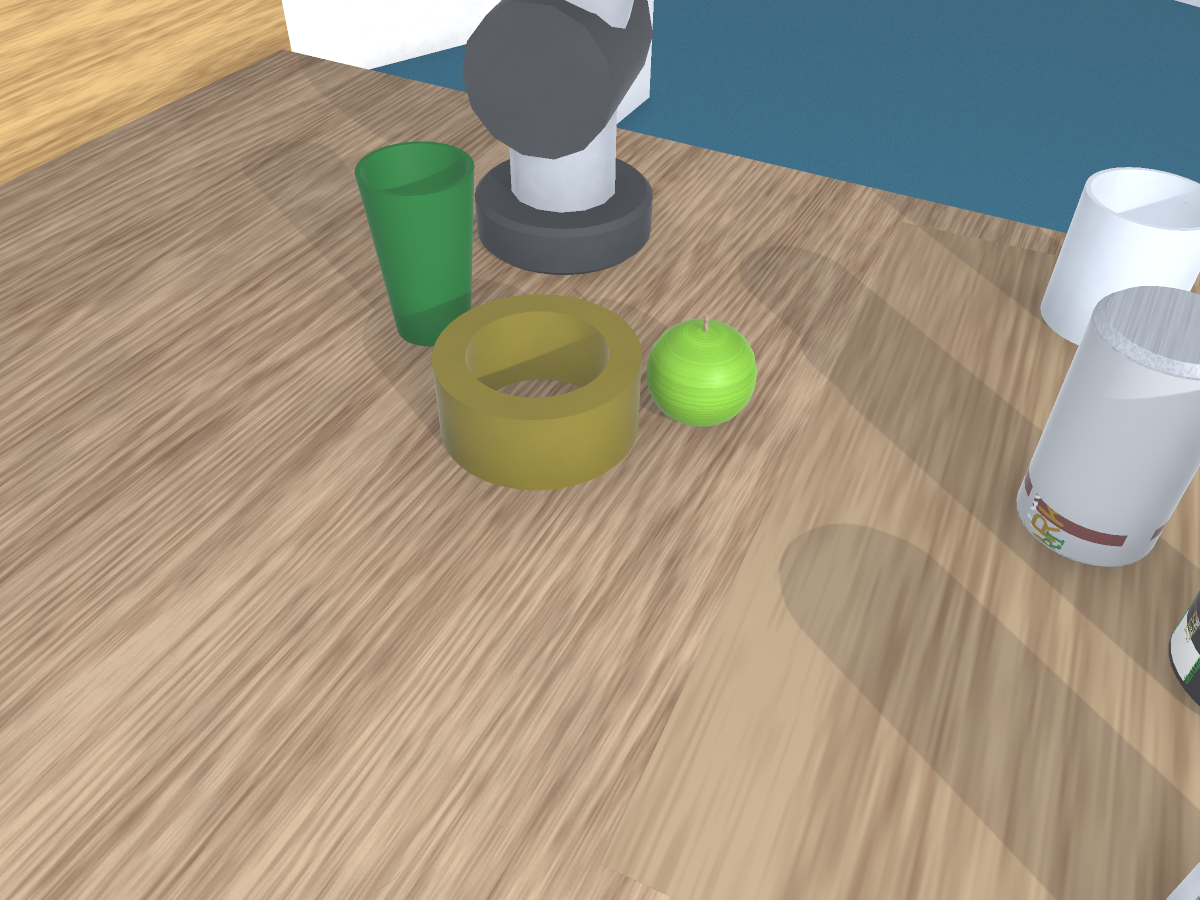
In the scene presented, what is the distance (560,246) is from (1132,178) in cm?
35.6

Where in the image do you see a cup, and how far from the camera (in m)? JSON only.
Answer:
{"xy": [421, 232], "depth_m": 0.546}

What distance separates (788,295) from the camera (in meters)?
0.65

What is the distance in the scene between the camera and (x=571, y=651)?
1.443ft

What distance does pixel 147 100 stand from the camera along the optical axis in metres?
0.85

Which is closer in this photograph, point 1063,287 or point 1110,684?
point 1110,684

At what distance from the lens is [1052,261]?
2.255 feet

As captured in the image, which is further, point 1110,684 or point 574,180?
point 574,180

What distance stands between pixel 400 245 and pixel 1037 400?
0.38 m

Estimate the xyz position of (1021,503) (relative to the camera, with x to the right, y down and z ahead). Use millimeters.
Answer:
(211, 27, 497)

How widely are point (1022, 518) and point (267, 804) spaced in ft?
1.22

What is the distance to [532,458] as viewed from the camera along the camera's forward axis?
500 mm

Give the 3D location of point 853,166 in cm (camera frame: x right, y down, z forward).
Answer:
(55.9, -62.5, 218.3)

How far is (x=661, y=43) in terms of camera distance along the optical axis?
2718 millimetres

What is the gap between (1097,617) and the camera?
457 mm

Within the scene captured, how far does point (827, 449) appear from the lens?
0.54 m

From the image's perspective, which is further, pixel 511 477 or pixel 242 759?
pixel 511 477

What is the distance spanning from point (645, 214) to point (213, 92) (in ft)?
1.51
